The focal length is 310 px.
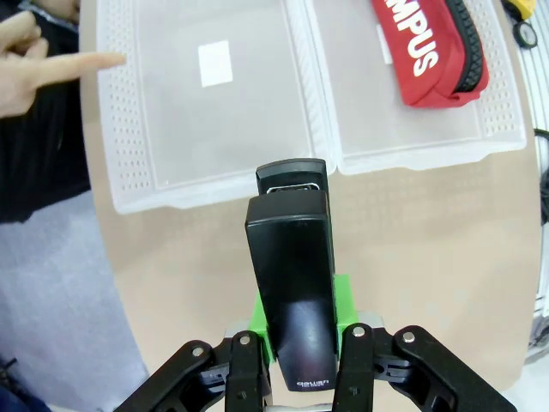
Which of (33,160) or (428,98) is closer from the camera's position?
(428,98)

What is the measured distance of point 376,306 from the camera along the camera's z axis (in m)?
0.358

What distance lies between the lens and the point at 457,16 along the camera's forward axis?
0.203 m

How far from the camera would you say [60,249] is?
1355 mm

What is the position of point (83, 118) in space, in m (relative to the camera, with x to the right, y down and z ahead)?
(-0.253, -0.120, 0.342)

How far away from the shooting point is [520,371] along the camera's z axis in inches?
14.35

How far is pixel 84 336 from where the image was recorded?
1.425 meters

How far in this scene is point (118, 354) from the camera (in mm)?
1422

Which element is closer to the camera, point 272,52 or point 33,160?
point 272,52

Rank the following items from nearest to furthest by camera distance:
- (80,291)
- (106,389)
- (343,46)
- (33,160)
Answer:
1. (343,46)
2. (33,160)
3. (80,291)
4. (106,389)

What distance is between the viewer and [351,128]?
1.075ft

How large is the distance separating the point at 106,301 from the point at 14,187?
49.62 inches

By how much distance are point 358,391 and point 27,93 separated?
283 mm

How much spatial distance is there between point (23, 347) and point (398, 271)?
7.898 feet

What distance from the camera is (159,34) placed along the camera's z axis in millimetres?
319

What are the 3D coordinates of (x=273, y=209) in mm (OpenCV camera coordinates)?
(-1, -1, 102)

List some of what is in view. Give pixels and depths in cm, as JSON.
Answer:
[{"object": "red pouch", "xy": [425, 51], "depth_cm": 26.0}, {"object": "black stapler", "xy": [290, 257], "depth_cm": 10.2}]
